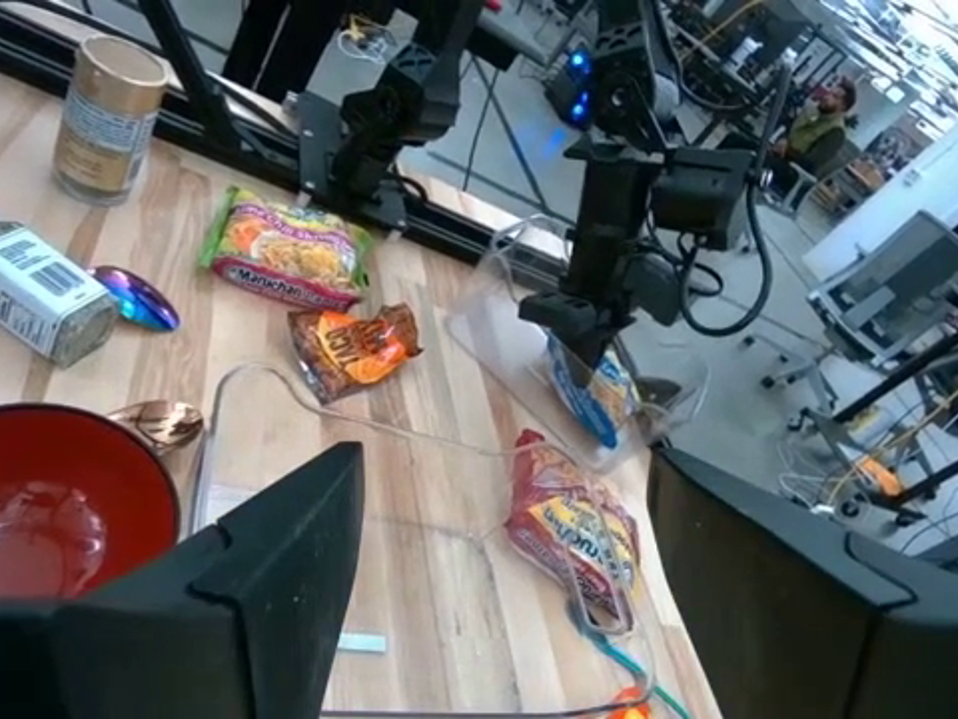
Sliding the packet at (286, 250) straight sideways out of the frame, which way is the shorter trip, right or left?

left

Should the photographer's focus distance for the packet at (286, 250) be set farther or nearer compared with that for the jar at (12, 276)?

farther

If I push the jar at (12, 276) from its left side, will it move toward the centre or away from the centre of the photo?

toward the centre

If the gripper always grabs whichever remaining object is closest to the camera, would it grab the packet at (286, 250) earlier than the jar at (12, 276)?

no

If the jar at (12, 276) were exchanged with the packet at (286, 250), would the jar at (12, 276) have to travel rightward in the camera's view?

yes

